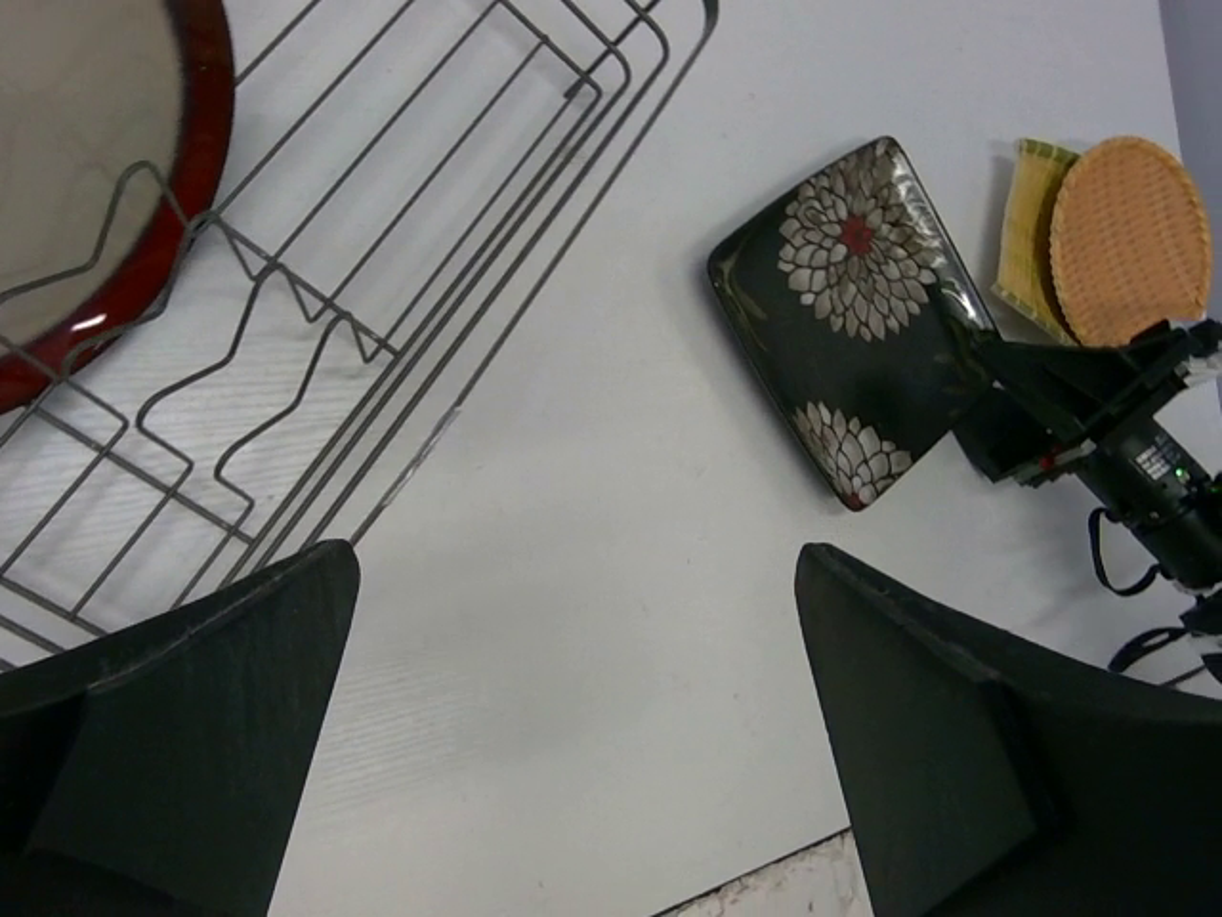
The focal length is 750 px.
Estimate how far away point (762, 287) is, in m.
0.46
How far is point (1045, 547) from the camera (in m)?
0.57
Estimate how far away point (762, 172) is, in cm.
47.9
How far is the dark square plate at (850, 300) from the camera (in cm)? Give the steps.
Real size ~ 18.8 cm
Edges: (791, 194), (934, 444)
Apparent size = sqrt((934 - 791)**2 + (444 - 194)**2) = 288 px
Depth = focal length * real size / apparent size = 750 * 18.8 / 288 = 49.0 cm
